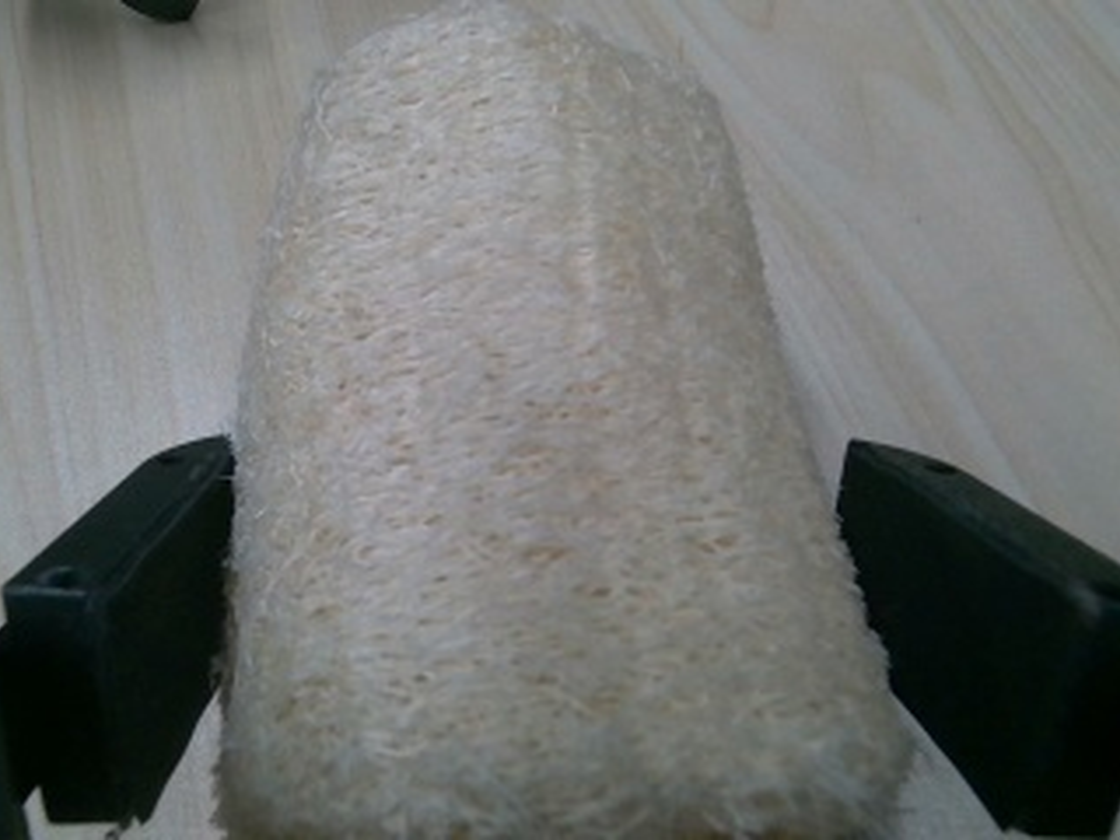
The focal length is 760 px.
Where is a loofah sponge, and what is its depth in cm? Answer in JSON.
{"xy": [554, 645], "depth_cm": 5.2}
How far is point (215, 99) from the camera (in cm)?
16.0
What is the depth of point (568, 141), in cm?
7.1
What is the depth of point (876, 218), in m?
0.135
